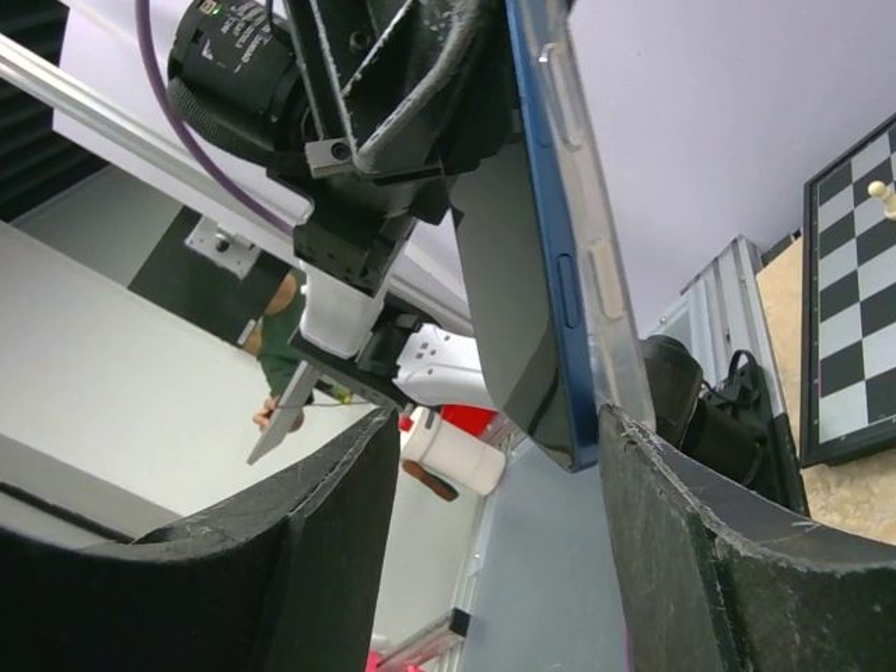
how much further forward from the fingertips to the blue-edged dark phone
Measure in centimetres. Approx. 4.0 centimeters
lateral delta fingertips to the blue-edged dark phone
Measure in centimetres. 0.6 centimeters to the right
